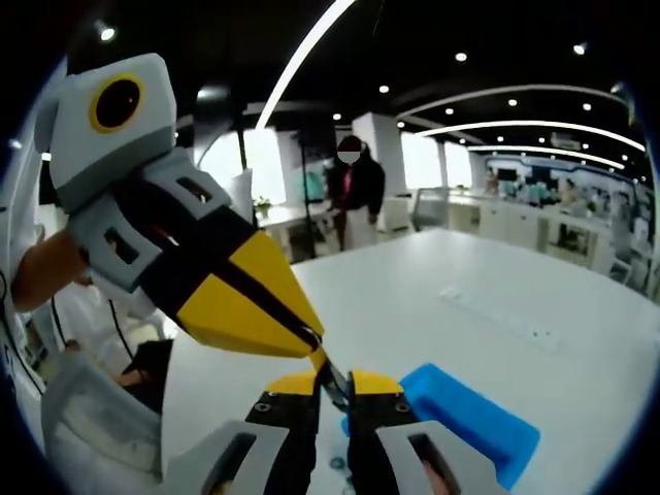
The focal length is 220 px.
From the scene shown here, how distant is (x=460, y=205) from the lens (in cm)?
252.4

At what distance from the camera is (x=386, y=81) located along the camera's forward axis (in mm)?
2408

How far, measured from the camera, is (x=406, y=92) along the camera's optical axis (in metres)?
2.602

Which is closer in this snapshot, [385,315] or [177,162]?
[177,162]

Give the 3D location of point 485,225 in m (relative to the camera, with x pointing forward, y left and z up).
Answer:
(2.091, -1.797, 0.436)

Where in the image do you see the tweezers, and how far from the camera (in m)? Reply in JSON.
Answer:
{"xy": [329, 369], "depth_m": 0.093}

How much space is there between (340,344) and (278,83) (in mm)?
3035

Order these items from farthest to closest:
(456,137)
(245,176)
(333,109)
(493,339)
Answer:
(456,137), (333,109), (245,176), (493,339)

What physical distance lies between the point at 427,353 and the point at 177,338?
514 millimetres

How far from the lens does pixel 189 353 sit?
0.341 meters

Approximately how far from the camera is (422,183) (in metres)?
4.197

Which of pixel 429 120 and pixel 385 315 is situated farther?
pixel 429 120

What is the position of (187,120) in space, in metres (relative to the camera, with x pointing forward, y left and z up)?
(2.311, 2.315, 2.256)

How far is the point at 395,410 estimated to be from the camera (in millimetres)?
65

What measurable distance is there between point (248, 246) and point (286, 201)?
12.005 ft

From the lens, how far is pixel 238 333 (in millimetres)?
67

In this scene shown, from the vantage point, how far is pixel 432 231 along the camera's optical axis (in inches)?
38.89

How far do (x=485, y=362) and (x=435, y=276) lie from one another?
32.0 cm
